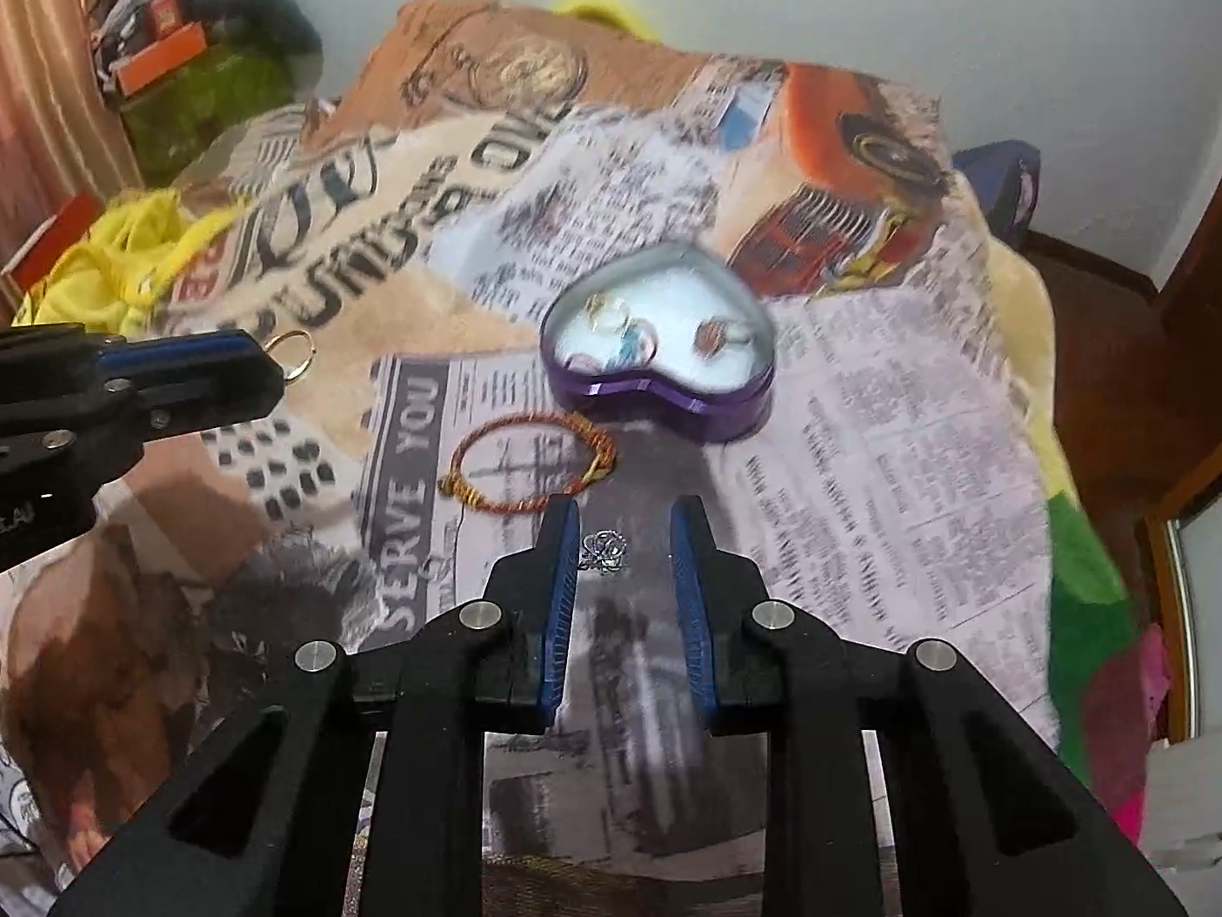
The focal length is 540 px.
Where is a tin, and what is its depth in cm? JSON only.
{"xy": [677, 398], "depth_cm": 21.4}
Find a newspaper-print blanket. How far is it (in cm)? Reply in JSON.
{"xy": [878, 433], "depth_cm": 22.0}
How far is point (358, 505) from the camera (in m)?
0.193
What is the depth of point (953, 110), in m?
1.107
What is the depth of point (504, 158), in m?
0.333
